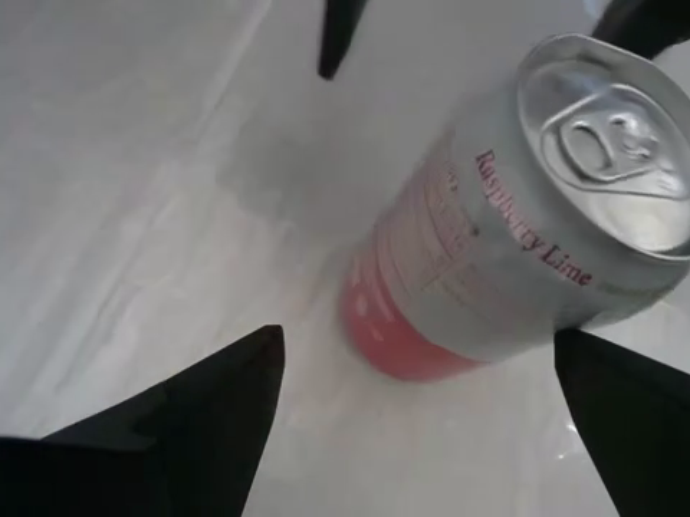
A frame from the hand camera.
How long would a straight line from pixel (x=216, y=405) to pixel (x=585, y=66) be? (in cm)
9.1
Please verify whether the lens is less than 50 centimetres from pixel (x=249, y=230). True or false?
True.
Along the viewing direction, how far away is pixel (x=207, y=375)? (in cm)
8.0
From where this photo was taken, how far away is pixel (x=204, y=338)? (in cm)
17.7
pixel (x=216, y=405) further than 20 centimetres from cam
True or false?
False.
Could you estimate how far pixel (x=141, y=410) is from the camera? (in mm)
68
